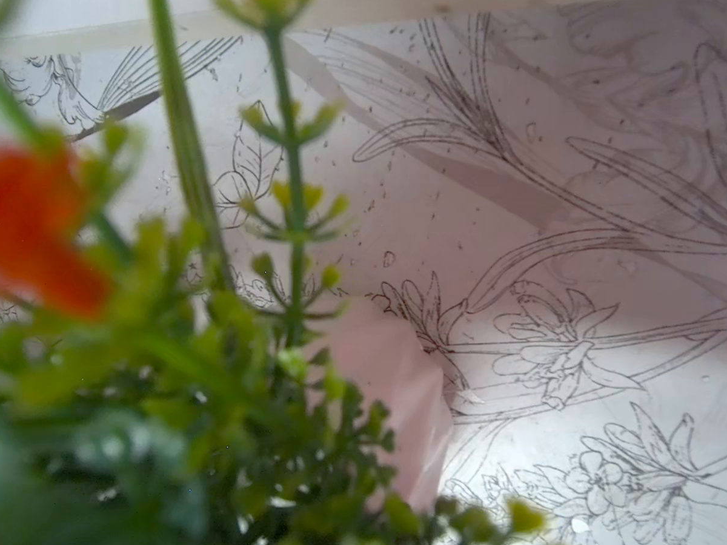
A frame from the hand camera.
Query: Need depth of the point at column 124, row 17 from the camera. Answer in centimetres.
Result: 13.8 centimetres
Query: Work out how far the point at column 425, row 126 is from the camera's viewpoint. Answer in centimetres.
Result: 16.4 centimetres
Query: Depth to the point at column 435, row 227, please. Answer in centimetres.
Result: 16.5 centimetres
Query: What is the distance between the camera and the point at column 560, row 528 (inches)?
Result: 6.0 inches
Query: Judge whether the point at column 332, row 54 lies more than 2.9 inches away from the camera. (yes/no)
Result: yes
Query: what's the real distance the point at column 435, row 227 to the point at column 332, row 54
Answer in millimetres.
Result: 82 millimetres
